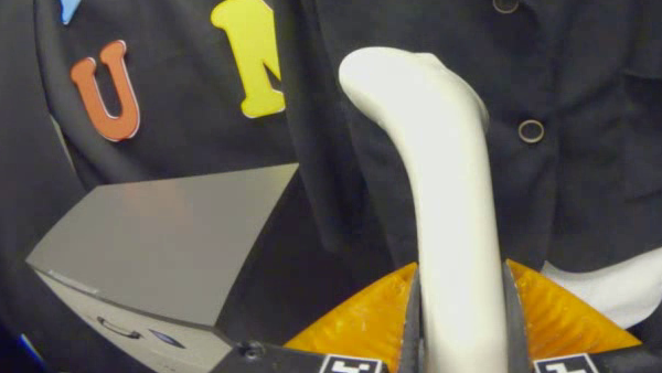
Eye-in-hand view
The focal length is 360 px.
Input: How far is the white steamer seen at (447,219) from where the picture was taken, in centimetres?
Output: 12 cm
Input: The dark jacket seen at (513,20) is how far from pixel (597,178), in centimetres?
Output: 19 cm
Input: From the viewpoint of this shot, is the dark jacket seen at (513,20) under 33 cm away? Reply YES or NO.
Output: YES
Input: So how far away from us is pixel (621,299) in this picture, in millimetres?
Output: 343 mm
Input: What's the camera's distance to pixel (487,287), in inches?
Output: 4 in
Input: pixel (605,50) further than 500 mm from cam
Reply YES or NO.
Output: NO
